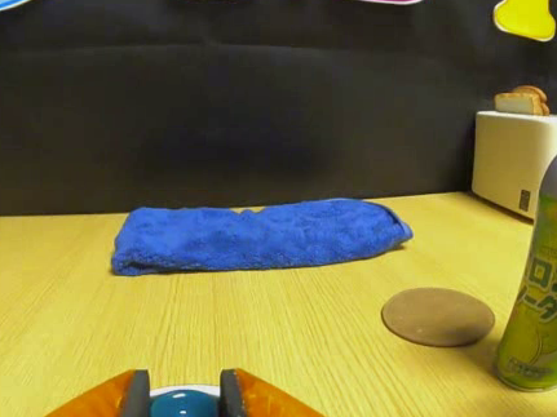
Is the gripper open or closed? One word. Open
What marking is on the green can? Japanese characters
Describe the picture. A gripper with orange fingers faces a wooden table holding a folded blue cloth, a round brown coaster, a green can and a toaster-like white box with bread on top, against a black backdrop.
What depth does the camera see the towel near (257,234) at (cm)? That's 46.3 centimetres.
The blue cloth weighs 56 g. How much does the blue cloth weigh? 56 g
